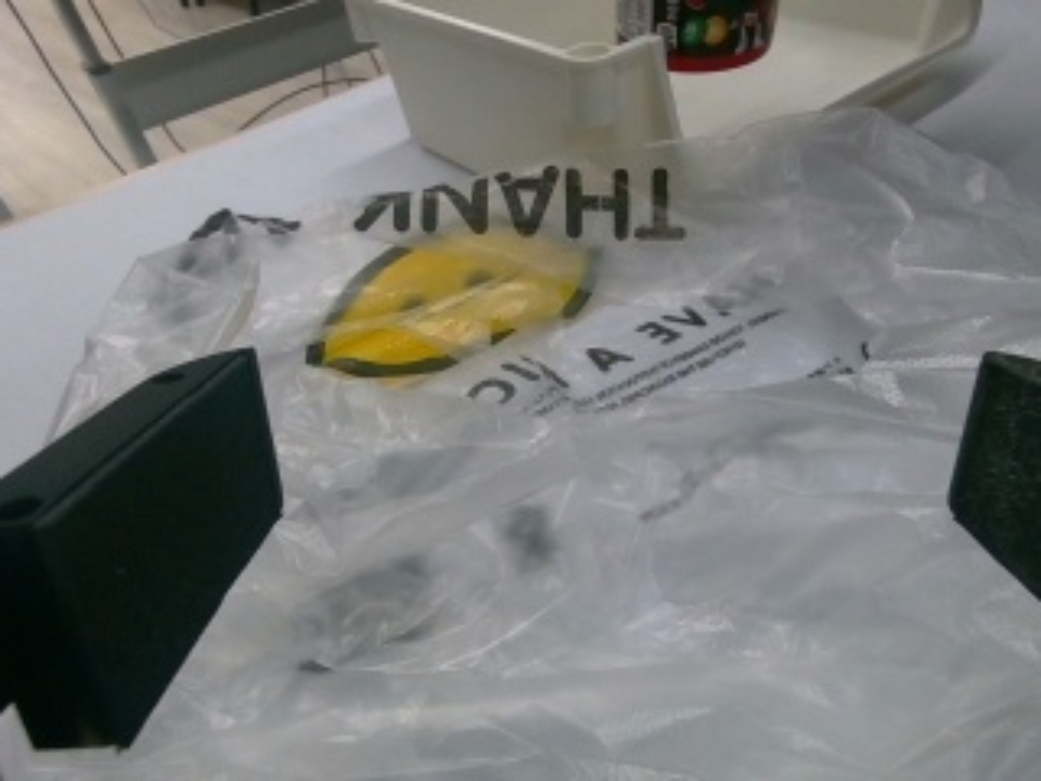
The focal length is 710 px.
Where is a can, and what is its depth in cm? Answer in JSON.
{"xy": [727, 40], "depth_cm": 26.9}
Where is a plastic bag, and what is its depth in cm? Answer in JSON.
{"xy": [626, 571], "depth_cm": 18.5}
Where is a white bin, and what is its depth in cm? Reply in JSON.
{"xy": [522, 86], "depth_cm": 27.8}
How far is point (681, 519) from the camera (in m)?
0.19
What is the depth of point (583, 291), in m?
0.27
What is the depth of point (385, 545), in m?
0.19
